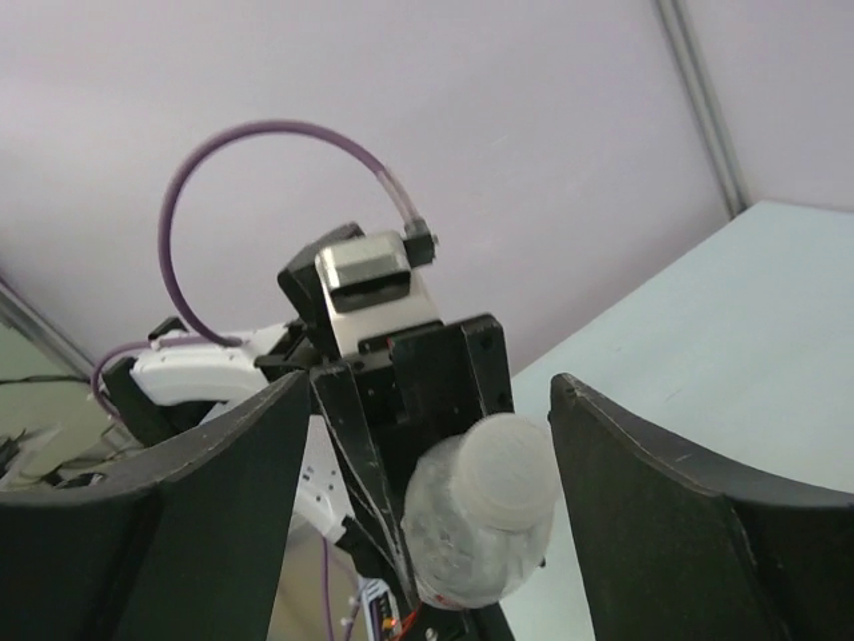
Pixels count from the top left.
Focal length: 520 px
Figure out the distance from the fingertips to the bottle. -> 36 millimeters
